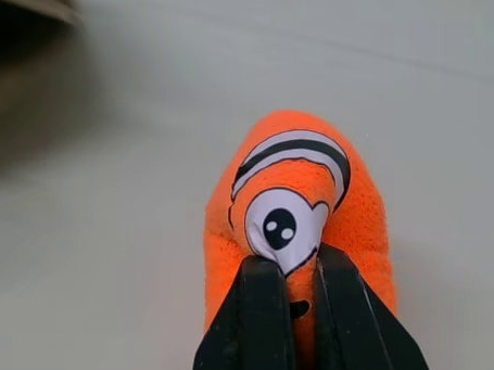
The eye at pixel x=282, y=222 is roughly 1.6 cm across.
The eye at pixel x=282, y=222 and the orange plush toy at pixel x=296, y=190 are 0.8 cm apart.
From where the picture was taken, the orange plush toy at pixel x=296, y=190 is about 8.9 cm away.
